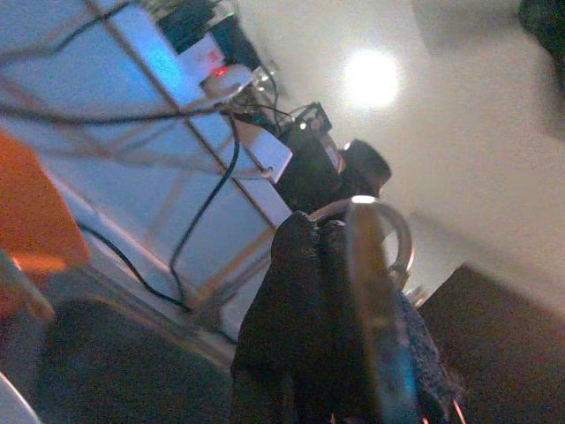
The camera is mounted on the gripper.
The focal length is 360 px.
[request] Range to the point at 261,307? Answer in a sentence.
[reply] The depth is 67mm.
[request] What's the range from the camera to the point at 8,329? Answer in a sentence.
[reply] It's about 238mm away.
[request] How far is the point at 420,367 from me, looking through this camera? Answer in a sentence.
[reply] I'd estimate 61mm.
